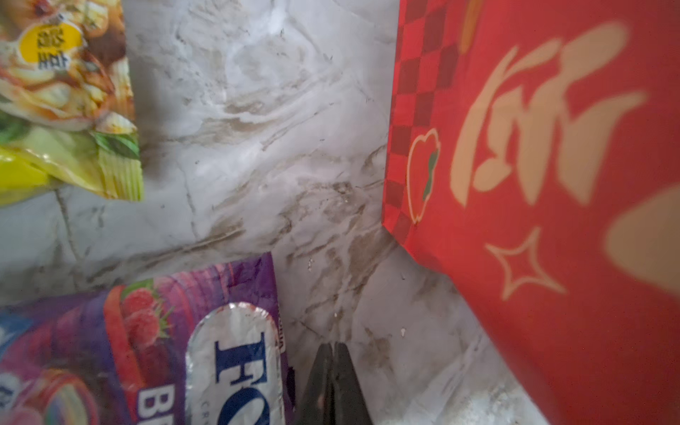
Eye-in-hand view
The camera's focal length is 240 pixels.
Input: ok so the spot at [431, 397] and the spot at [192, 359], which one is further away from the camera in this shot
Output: spot at [431, 397]
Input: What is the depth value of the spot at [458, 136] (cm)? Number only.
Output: 6.5
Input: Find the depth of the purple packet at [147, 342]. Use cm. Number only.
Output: 9.9
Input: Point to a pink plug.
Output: not visible
